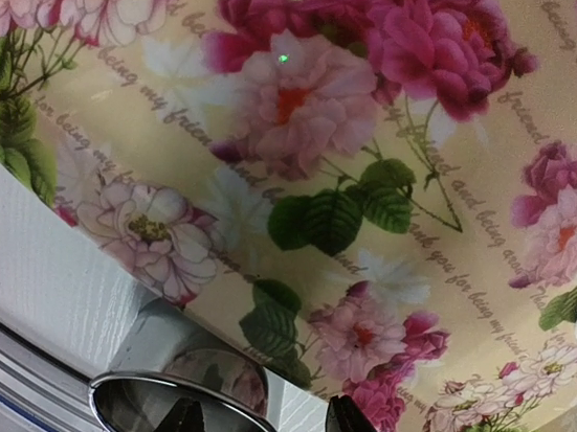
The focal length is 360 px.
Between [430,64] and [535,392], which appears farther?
[535,392]

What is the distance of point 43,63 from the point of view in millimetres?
73

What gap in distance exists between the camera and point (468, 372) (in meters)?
0.110

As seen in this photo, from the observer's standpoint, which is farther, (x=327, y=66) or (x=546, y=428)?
(x=546, y=428)

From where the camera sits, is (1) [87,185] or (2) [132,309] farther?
(2) [132,309]

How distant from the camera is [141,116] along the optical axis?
0.259 ft

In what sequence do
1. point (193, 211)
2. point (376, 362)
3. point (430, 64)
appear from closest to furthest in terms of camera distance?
point (430, 64)
point (193, 211)
point (376, 362)

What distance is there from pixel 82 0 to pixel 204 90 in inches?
1.57

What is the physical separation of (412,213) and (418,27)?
1.69 inches

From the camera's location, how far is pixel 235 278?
98mm

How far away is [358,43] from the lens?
0.223 feet

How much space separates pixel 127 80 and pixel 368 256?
0.074 meters

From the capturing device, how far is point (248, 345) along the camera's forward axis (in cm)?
9.4

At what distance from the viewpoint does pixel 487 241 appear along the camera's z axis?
0.085 m

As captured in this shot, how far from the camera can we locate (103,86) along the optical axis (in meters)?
0.076

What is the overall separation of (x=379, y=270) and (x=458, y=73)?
5.3 centimetres

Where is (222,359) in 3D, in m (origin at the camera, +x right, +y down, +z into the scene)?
(-0.018, 0.039, 0.091)

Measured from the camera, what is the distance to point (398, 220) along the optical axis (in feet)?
0.280

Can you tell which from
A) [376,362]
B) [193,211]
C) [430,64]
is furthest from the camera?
[376,362]

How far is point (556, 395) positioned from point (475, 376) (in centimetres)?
5.6

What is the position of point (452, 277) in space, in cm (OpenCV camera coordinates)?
(4.5, 1.7, 9.1)

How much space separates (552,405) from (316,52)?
0.174 metres

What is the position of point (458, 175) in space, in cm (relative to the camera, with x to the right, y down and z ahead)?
(4.0, -1.0, 7.8)
